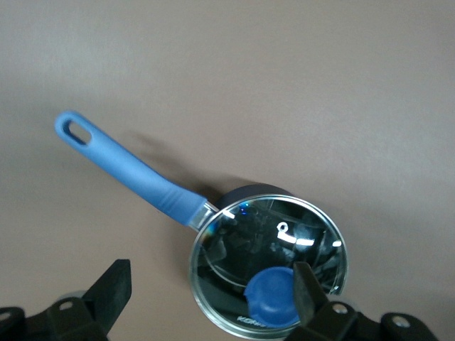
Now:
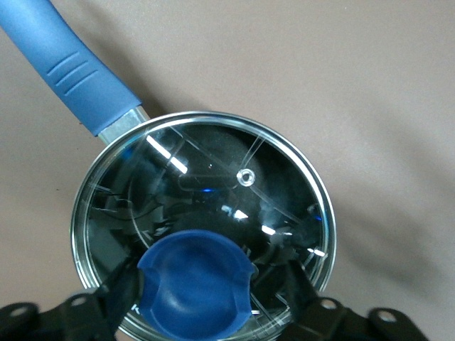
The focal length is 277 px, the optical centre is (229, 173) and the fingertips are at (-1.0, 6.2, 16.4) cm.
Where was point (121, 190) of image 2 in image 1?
[210, 255]
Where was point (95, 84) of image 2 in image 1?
[183, 201]
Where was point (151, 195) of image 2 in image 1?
[230, 253]
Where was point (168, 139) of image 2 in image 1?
[232, 218]
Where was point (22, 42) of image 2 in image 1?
[144, 193]
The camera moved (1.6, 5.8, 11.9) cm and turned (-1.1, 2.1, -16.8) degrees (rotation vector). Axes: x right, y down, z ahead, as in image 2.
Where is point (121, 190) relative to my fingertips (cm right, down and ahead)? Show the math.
Match in image 1: (210, 255)
Lens distortion: small
Without the rotation = (210, 255) rotated by (1.1, -2.1, 16.8) degrees = (178, 239)
Shift in x = 178 − 121 = 57 px
Pixels from centre = 178 − 229 = -51 px
Depth = (focal length × move right − pixels from centre × move ahead) ÷ shift = (277 × 1.6 − (-51) × 11.9) ÷ 57 = (443.2 − (-606.9)) ÷ 57 = 1050.1 ÷ 57 = 18.4 cm
Right of the camera = (x − centre x) × depth ÷ focal length = (121 − 229) × 18.4 ÷ 277 = -7.2 cm
Down from the camera = (y − centre y) × depth ÷ focal length = (190 − 173) × 18.4 ÷ 277 = 1.1 cm
Offset = (right, down, depth) − fingertips = (-7.2, 1.1, 18.4) − (-1.0, 6.2, 16.4) = (-6.2, -5.1, 2.0) cm
Between the fingers? no
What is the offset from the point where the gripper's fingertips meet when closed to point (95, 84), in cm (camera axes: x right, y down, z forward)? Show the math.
Match in image 1: (183, 201)
Lens distortion: small
Without the rotation = (183, 201) rotated by (1.1, -2.1, 16.8) degrees = (167, 180)
Shift in y = 180 − 84 = 96 px
Pixels from centre = 180 − 173 = 7 px
Depth = (focal length × move down − pixels from centre × move ahead) ÷ shift = (277 × 5.8 − 7 × 11.9) ÷ 96 = (1606.6 − 83.3) ÷ 96 = 1523.3 ÷ 96 = 15.9 cm
Right of the camera = (x − centre x) × depth ÷ focal length = (95 − 229) × 15.9 ÷ 277 = -7.7 cm
Down from the camera = (y − centre y) × depth ÷ focal length = (84 − 173) × 15.9 ÷ 277 = -5.1 cm
Offset = (right, down, depth) − fingertips = (-7.7, -5.1, 15.9) − (-1.0, 6.2, 16.4) = (-6.7, -11.3, -0.5) cm
Between the fingers? no
